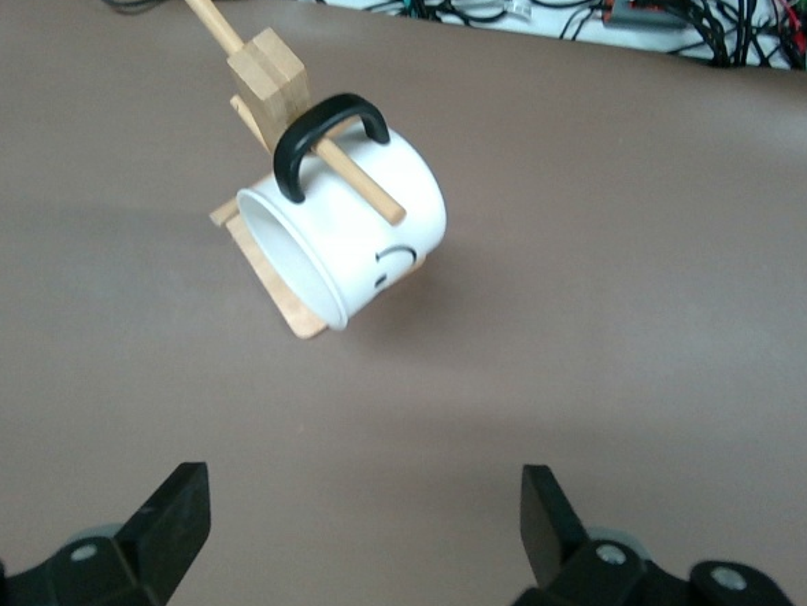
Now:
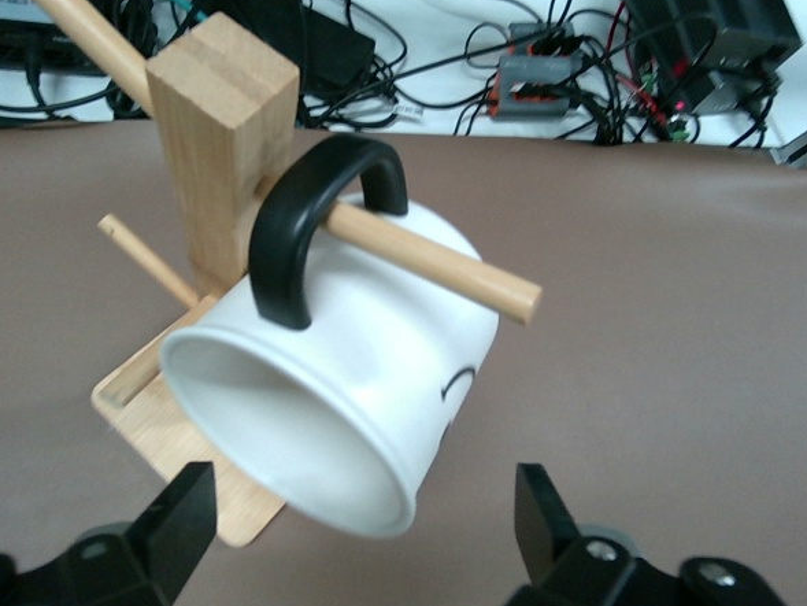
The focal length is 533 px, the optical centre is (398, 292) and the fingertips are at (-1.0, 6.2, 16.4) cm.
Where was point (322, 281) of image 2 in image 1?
[319, 177]
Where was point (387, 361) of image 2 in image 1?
[343, 231]
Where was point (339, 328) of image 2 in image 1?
[318, 207]
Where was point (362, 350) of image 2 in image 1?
[328, 220]
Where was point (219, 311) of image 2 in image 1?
[262, 186]
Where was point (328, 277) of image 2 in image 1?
[323, 175]
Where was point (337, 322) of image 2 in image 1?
[319, 203]
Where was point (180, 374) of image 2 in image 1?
[248, 214]
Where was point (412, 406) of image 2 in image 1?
[352, 260]
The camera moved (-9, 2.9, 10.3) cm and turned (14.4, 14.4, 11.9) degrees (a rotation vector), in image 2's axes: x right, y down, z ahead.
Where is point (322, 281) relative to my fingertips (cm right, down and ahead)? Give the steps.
Same point in image 1: (319, 177)
Lens distortion: small
Without the rotation = (319, 177) rotated by (-14.4, -14.4, -11.9) degrees = (167, 343)
Shift in x = 167 - 322 = -155 px
Pixels from centre = 167 - 398 = -231 px
Depth = (focal length × move right - pixels from centre × move ahead) / shift = (533 × (-9) - (-231) × 10.3) / (-155) = (-4797 - (-2379.3)) / (-155) = -2417.7 / (-155) = 15.6 cm
Right of the camera = (x - centre x) × depth / focal length = (322 - 398) × 15.6 / 533 = -2.2 cm
Down from the camera = (y - centre y) × depth / focal length = (281 - 292) × 15.6 / 533 = -0.3 cm
From the fingertips = (right, down, depth) - fingertips = (-2.2, -0.3, 15.6) - (-1.0, 6.2, 16.4) = (-1.2, -6.5, -0.8) cm
Between the fingers? no
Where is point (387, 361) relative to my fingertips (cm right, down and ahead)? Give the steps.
Same point in image 1: (343, 231)
Lens distortion: small
Without the rotation = (343, 231) rotated by (-14.4, -14.4, -11.9) degrees = (202, 394)
Shift in x = 202 - 387 = -185 px
Pixels from centre = 202 - 398 = -196 px
Depth = (focal length × move right - pixels from centre × move ahead) / shift = (533 × (-9) - (-196) × 10.3) / (-185) = (-4797 - (-2018.8)) / (-185) = -2778.2 / (-185) = 15.0 cm
Right of the camera = (x - centre x) × depth / focal length = (387 - 398) × 15.0 / 533 = -0.3 cm
Down from the camera = (y - centre y) × depth / focal length = (361 - 292) × 15.0 / 533 = 1.9 cm
From the fingertips = (right, down, depth) - fingertips = (-0.3, 1.9, 15.0) - (-1.0, 6.2, 16.4) = (0.7, -4.3, -1.4) cm
Between the fingers? no
